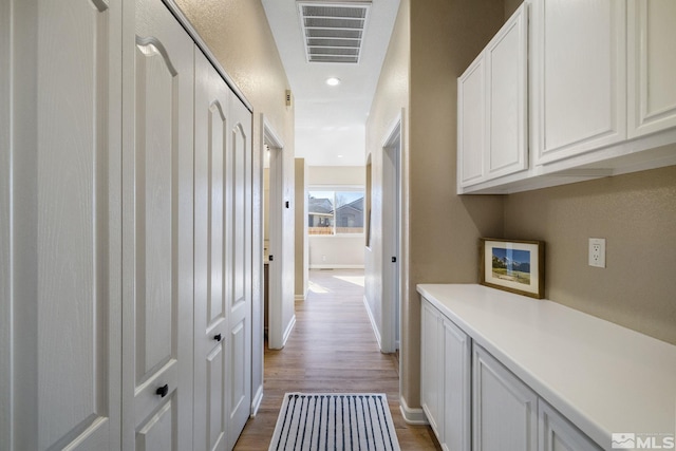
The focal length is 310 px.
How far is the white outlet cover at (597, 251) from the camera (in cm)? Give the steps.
Endpoints: (597, 237), (597, 267)
Actual size ≈ 12.6 cm
Apparent size = 267 - 237 = 30 px
Depth = focal length × actual size / apparent size = 310 × 12.6 / 30 = 130.2 cm
